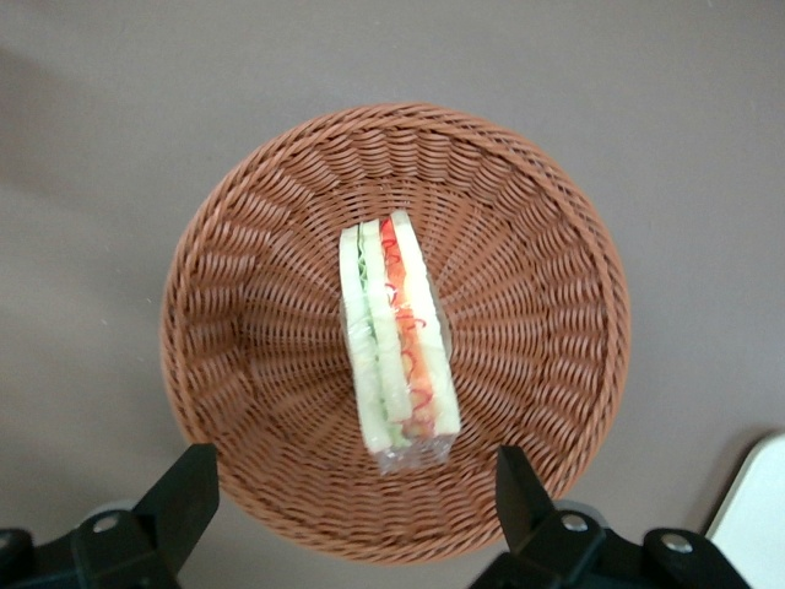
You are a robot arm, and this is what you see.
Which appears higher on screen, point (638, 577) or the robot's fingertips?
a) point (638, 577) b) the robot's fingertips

b

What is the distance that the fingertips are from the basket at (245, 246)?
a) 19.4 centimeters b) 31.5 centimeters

a

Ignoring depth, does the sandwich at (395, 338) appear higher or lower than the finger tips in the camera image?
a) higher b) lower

a

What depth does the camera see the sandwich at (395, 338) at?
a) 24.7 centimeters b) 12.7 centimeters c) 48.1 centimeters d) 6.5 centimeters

a

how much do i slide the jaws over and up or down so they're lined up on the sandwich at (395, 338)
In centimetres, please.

Right 1.2 centimeters, up 1.9 centimeters.

